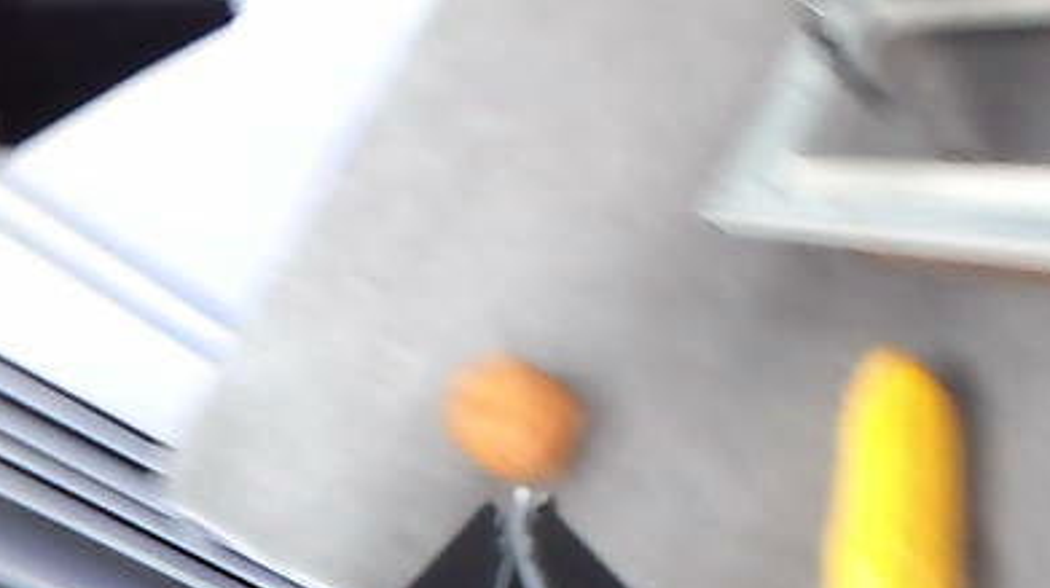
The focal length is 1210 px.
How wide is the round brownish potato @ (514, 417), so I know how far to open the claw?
7.6 centimeters
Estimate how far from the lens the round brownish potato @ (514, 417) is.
64.1 centimeters
